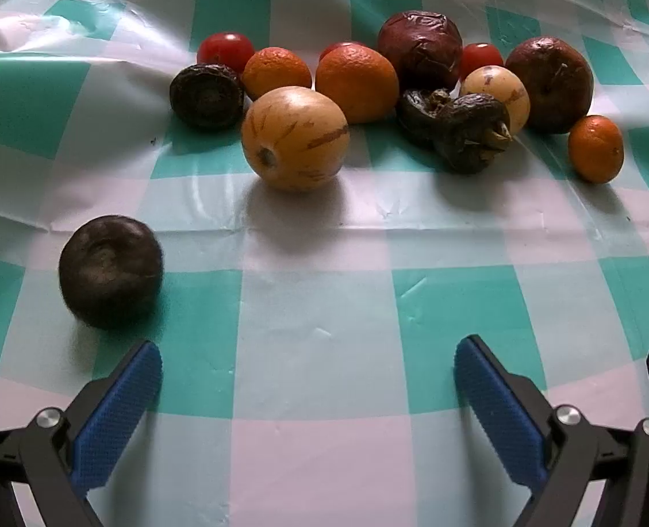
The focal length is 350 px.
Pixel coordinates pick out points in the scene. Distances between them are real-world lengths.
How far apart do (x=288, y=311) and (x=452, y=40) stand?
0.176 metres

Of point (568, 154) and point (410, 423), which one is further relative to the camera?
point (568, 154)

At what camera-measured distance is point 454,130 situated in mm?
148

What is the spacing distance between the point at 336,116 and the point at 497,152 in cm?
8.1

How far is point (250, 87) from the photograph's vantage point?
0.174m

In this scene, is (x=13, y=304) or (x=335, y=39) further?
(x=335, y=39)

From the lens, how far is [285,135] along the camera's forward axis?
127mm

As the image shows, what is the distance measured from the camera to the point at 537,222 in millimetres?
155

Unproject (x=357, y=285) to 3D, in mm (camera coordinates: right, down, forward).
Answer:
(13, 8, 134)

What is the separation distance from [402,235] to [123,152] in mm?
151

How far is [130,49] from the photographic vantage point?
0.170 metres

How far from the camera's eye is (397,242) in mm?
145

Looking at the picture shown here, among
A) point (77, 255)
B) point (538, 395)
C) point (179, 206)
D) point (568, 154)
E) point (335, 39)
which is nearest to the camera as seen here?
point (538, 395)

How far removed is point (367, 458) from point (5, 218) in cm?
19.2

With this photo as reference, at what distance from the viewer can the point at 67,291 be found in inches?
3.95

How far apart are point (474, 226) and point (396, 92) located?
81 millimetres

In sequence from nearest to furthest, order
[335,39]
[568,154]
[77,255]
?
1. [77,255]
2. [568,154]
3. [335,39]

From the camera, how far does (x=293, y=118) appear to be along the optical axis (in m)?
0.126

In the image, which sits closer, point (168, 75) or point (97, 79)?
point (97, 79)

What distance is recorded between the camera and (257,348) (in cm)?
11.8

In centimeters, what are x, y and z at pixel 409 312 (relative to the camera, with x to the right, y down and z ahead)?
(3.2, 1.8, 12.8)

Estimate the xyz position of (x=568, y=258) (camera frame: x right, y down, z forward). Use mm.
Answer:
(120, 0, 144)

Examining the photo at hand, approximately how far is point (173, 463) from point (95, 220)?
0.291 feet
